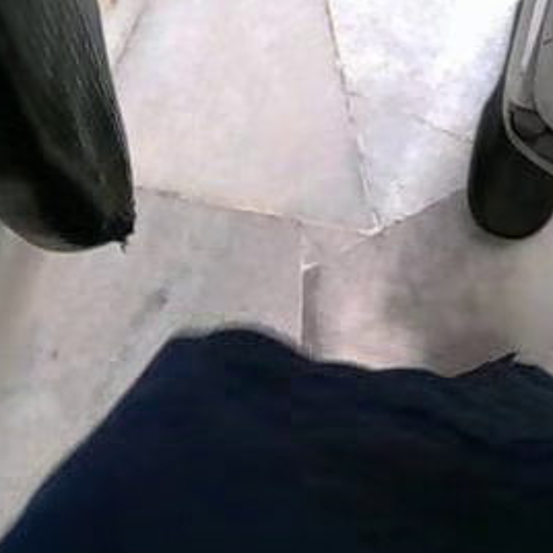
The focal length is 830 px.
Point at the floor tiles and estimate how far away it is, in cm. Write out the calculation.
Pixel: (254, 50)
Edges: (128, 43), (326, 2)
Apparent span = √((326 - 128)² + (43 - 2)²) = 202 px
Physical span ≈ 15.1 cm
Distance = focal length · physical span / apparent span = 830 · 15.1 / 202 = 62.0 cm
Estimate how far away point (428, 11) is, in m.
0.60
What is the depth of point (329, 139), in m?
0.60
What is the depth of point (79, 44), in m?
0.08
